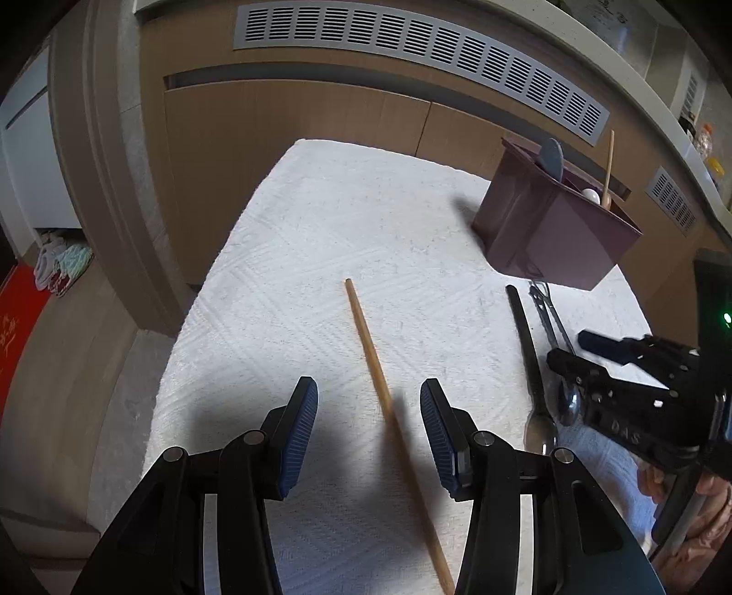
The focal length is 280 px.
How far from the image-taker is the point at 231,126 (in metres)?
0.343

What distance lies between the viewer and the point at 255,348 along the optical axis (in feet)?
0.497

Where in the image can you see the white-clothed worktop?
(284, 256)

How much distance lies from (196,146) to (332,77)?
26.3cm

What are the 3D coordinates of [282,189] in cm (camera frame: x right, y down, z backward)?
(-8.1, -11.6, -24.6)

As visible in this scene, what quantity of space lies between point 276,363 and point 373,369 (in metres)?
0.055

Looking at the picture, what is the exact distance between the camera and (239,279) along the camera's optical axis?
17.7 cm

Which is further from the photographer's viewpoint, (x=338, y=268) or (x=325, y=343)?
(x=338, y=268)

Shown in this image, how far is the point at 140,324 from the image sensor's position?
612 mm

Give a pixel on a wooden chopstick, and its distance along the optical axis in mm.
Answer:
(380, 389), 152 mm

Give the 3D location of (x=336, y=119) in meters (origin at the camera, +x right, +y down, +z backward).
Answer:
(-0.046, -0.279, -0.344)

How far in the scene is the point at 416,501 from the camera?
11.7cm

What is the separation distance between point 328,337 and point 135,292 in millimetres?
622

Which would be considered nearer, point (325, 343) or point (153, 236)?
point (325, 343)

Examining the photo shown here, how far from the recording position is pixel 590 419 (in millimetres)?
113

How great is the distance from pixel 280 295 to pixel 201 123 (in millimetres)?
403

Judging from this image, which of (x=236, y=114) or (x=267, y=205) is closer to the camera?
(x=267, y=205)

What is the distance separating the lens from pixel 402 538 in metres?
0.104

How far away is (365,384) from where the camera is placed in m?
0.153
